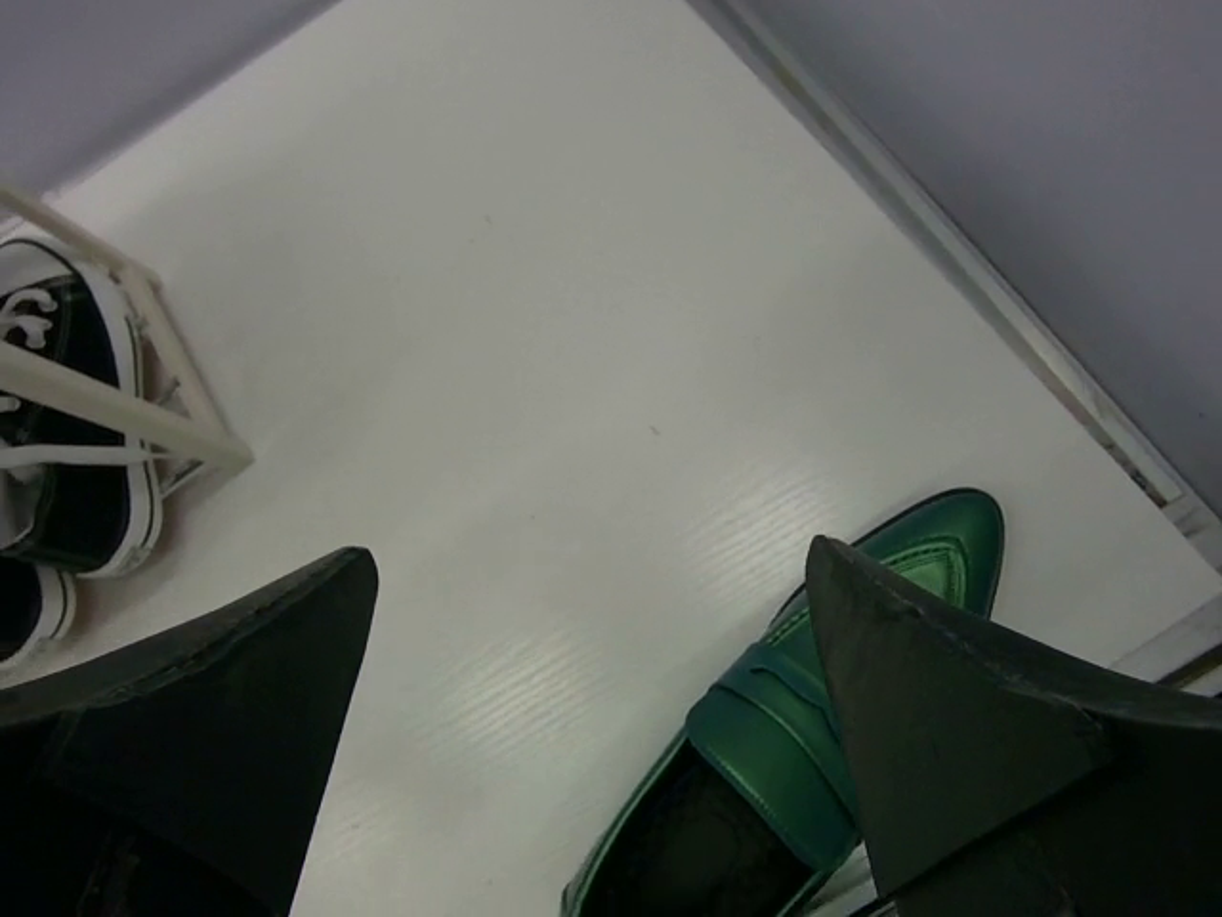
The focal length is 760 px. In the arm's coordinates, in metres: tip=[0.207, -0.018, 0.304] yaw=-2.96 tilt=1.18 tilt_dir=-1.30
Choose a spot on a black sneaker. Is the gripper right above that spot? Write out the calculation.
Black sneaker: pixel (96, 524)
Spot straight below the gripper: (717, 644)
Error right in the image: about -0.346 m
Error up in the image: about 0.070 m
Image right, in the arm's axes = (cos(yaw), sin(yaw)) = (cos(-2.96), sin(-2.96)) = (-0.984, -0.181)
Image up, in the arm's axes = (-sin(yaw), cos(yaw)) = (0.181, -0.984)
Move = error right * image right + error up * image up = -0.346 * (-0.984, -0.181) + 0.070 * (0.181, -0.984) = (0.353, -0.006) m
Target = tip + move = (0.207, -0.018) + (0.353, -0.006) = (0.560, -0.024) m
Length of the move = sqrt(0.353^2 + (-0.006)^2) = 0.353 m
Lined up (within 0.02 m)? 0.353 >= 0.02, so no
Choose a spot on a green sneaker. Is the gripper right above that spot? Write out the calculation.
Green sneaker: pixel (739, 822)
Spot straight below the gripper: (717, 644)
Error right in the image: about 0.009 m
Error up in the image: about -0.087 m
Image right, in the arm's axes = (cos(yaw), sin(yaw)) = (cos(-2.96), sin(-2.96)) = (-0.984, -0.181)
Image up, in the arm's axes = (-sin(yaw), cos(yaw)) = (0.181, -0.984)
Move = error right * image right + error up * image up = 0.009 * (-0.984, -0.181) + (-0.087) * (0.181, -0.984) = (-0.025, 0.084) m
Target = tip + move = (0.207, -0.018) + (-0.025, 0.084) = (0.182, 0.066) m
Length of the move = sqrt((-0.025)^2 + 0.084^2) = 0.088 m
Lined up (within 0.02 m)? 0.088 >= 0.02, so no
